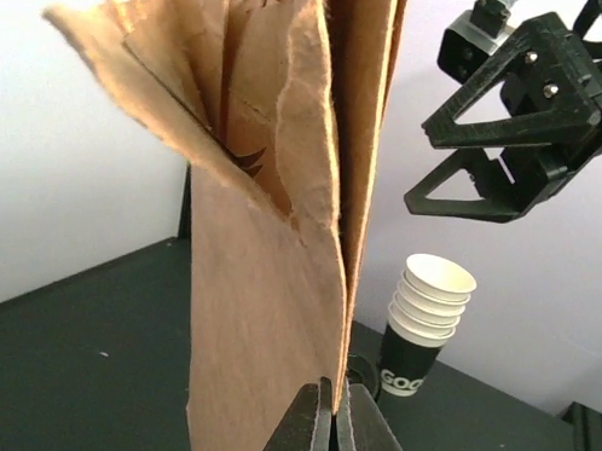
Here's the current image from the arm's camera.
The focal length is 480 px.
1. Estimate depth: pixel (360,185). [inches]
3.0 inches
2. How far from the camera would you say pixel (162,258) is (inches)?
31.7 inches
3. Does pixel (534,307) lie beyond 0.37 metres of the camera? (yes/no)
Yes
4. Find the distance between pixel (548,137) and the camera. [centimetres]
23.0 centimetres
